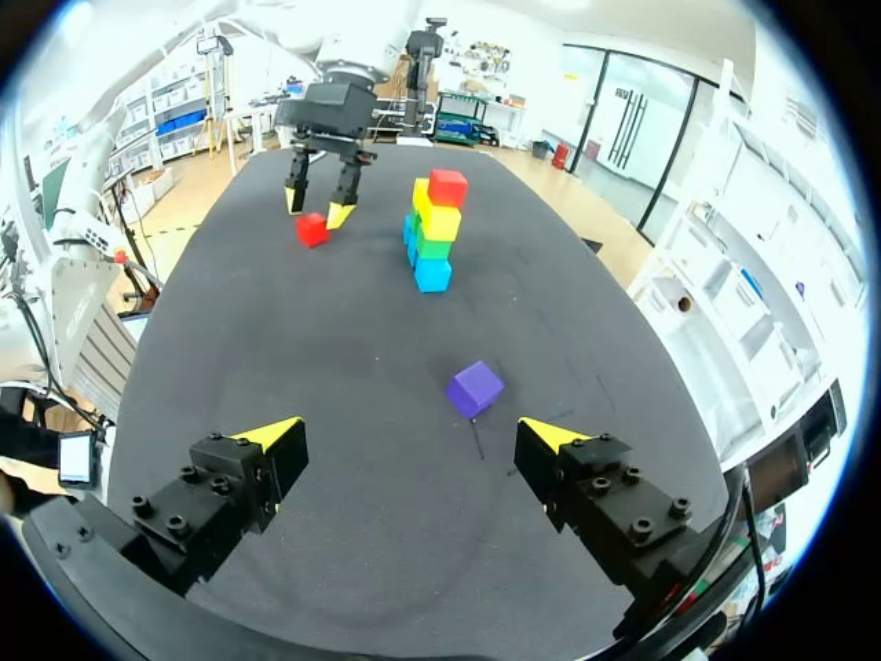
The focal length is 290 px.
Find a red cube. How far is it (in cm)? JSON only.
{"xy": [448, 185], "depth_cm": 25.3}
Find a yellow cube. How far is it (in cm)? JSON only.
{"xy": [442, 221], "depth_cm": 26.8}
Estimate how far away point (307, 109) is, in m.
0.231
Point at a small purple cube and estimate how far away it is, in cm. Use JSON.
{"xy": [475, 386], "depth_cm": 21.1}
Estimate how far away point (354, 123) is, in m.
0.271
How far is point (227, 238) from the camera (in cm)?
33.9
